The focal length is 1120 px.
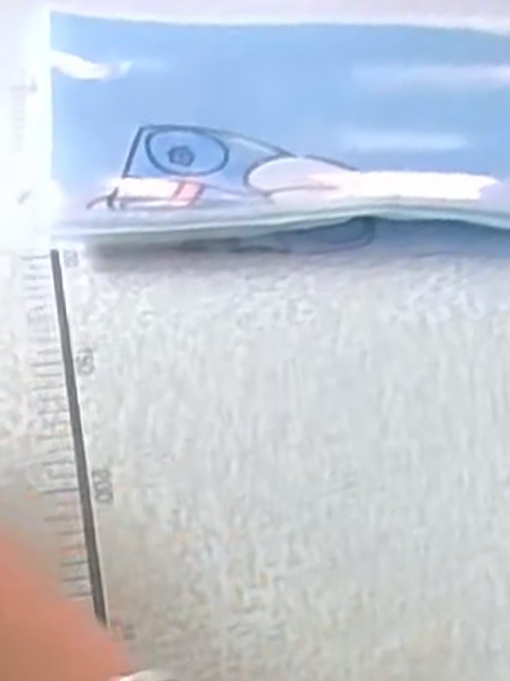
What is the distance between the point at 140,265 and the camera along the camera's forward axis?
1.266ft

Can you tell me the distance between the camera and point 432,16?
1.611 ft

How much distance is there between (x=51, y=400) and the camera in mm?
341

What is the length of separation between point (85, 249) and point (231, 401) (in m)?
0.079

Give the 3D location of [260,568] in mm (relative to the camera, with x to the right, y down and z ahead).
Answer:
(1, 63, 306)

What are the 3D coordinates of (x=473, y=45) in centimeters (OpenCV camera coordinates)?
(9.1, -12.2, 47.6)

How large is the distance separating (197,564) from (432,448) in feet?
0.269

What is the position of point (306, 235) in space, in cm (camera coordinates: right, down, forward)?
(1.8, -3.6, 39.2)

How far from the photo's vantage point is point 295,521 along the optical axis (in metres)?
0.316

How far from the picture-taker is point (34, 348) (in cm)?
35.4

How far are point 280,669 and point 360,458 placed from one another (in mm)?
74

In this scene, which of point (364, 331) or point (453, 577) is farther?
point (364, 331)

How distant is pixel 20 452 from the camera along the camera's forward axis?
328 mm

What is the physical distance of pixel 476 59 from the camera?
472 millimetres

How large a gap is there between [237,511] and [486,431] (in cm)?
8.3

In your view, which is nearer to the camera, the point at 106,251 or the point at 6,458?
the point at 6,458

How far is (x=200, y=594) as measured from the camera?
297 mm

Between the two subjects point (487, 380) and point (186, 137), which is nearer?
point (487, 380)

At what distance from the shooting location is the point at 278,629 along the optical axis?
0.290 m

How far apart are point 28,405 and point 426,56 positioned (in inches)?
9.25

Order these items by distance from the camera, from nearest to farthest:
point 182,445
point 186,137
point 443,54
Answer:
point 182,445 < point 186,137 < point 443,54

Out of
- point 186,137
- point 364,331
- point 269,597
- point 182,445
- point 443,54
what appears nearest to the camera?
point 269,597

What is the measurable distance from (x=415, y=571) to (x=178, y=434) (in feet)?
0.270
